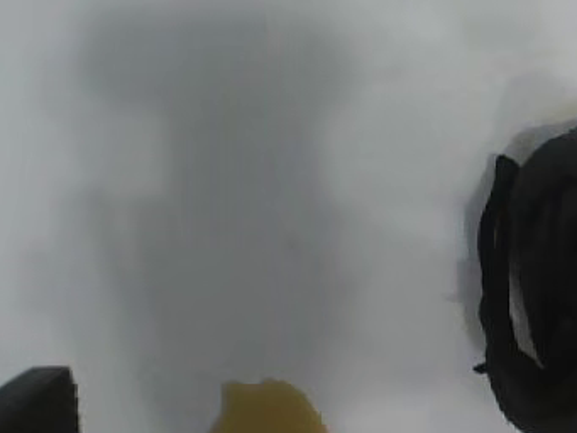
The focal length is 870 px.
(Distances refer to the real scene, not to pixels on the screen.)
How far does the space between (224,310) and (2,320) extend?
8.5 centimetres

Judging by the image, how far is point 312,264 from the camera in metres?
0.272

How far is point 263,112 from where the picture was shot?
0.931 feet

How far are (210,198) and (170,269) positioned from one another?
0.027 meters

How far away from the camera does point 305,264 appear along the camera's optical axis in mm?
273

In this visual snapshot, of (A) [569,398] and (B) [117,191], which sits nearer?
(A) [569,398]

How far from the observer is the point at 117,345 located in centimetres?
29.8

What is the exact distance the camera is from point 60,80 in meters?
0.317

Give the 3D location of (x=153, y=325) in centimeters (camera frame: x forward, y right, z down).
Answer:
(29.3, -4.4, 3.6)

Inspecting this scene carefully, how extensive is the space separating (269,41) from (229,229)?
0.063 meters

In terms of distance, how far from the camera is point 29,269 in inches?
12.38

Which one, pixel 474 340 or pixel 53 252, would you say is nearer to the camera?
pixel 474 340

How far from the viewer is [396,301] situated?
0.260 m

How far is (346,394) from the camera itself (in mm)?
264

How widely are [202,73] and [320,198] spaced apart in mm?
61

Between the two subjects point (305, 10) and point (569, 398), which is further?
point (305, 10)

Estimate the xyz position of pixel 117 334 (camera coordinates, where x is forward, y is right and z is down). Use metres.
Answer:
(0.298, -0.056, 0.039)

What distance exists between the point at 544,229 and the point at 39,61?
7.64 inches

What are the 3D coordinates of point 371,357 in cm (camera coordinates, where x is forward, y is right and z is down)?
(26.2, 2.5, 4.3)

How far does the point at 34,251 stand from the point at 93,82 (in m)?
0.062

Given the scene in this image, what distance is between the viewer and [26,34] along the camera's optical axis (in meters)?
0.324
